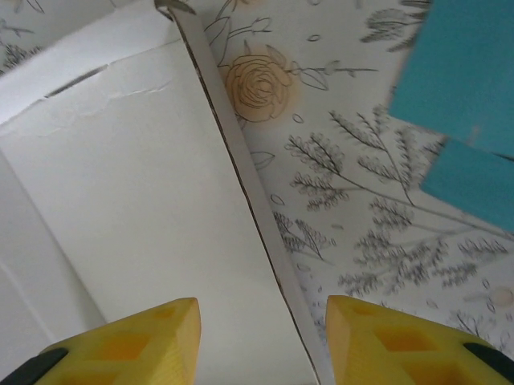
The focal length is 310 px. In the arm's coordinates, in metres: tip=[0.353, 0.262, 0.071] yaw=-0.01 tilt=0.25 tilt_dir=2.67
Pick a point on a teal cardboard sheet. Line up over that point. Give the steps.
Teal cardboard sheet: pixel (470, 178)
Where the gripper would land: (288, 230)
Error right in the picture ≈ 0.069 m
Error up in the picture ≈ 0.031 m
Picture right, in the arm's axes = (cos(yaw), sin(yaw)) = (cos(-0.01), sin(-0.01)) = (1.000, -0.010)
Picture up, in the arm's axes = (-sin(yaw), cos(yaw)) = (0.010, 1.000)
Move = error right × picture right + error up × picture up = 0.069 × (1.000, -0.010) + 0.031 × (0.010, 1.000) = (0.069, 0.030) m
Target = tip + move = (0.353, 0.262) + (0.069, 0.030) = (0.422, 0.292) m
Distance to move = √(0.069² + 0.030²) = 0.075 m
Already lined up (within 0.02 m)? 0.075 ≥ 0.02, so no
